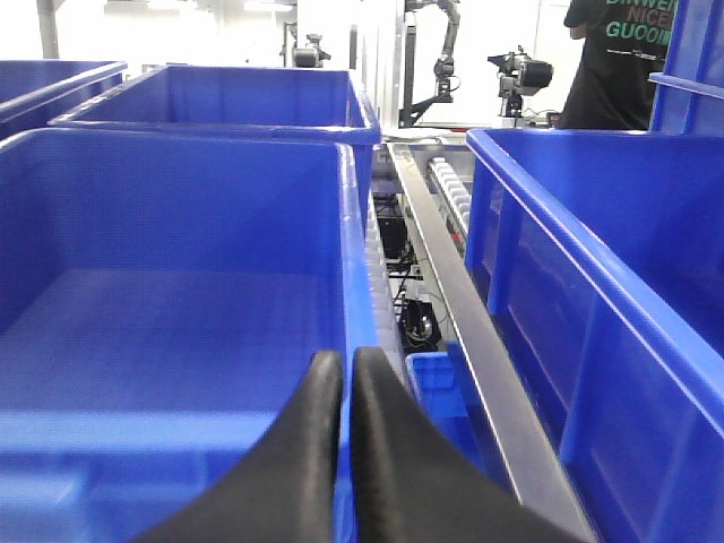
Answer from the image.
I'm wondering how far the point at (109, 180) is from the point at (222, 375).
A) 36.0 cm B) 25.1 cm
B
Looking at this photo, would you say the point at (584, 464) is nearer to the camera than the point at (34, 266)?
A) Yes B) No
A
ok so the point at (222, 375) and the point at (109, 180), which one is further away from the camera in this shot
A) the point at (222, 375) B) the point at (109, 180)
B
